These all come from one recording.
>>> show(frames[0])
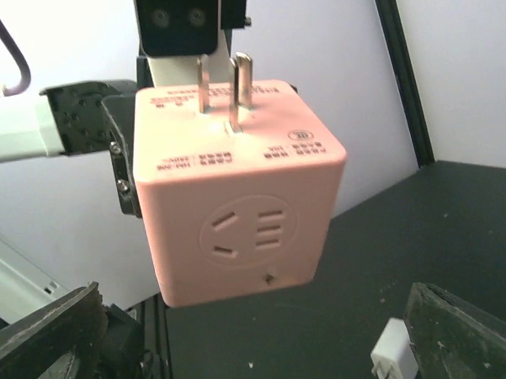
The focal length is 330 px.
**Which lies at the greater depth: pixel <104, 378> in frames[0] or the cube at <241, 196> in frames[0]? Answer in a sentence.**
When pixel <104, 378> in frames[0] and the cube at <241, 196> in frames[0] are compared by camera distance, the farther is pixel <104, 378> in frames[0].

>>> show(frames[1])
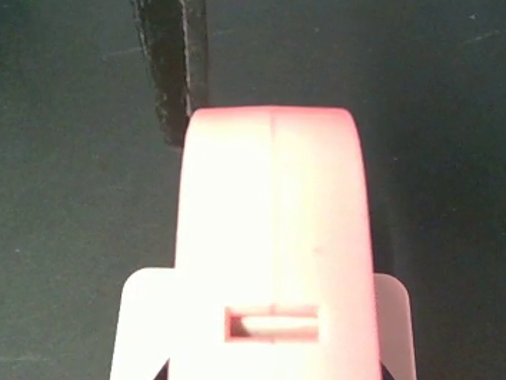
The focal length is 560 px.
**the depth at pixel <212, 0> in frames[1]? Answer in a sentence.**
Pixel <212, 0> in frames[1] appears at a camera distance of 26.0 cm.

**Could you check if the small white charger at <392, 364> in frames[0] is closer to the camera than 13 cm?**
No.

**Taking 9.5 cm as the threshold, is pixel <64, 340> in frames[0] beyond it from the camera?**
No.

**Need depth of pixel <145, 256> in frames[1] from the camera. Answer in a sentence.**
The camera sees pixel <145, 256> in frames[1] at a depth of 21.2 cm.

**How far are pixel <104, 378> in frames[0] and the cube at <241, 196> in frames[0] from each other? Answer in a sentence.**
Measured point to point, pixel <104, 378> in frames[0] and the cube at <241, 196> in frames[0] are 36.9 cm apart.

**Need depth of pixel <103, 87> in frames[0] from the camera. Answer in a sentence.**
Measured from the camera, pixel <103, 87> in frames[0] is 25.4 cm away.

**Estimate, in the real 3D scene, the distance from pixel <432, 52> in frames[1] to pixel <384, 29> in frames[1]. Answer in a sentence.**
The direct distance between pixel <432, 52> in frames[1] and pixel <384, 29> in frames[1] works out to 2.3 cm.

